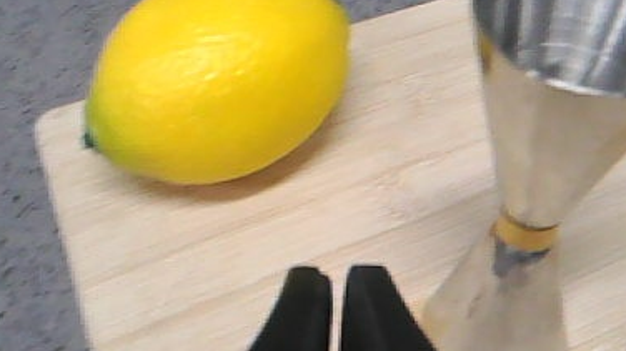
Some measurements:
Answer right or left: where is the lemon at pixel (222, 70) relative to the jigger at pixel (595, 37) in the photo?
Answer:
Left.
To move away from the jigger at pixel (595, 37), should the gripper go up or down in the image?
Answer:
Down.
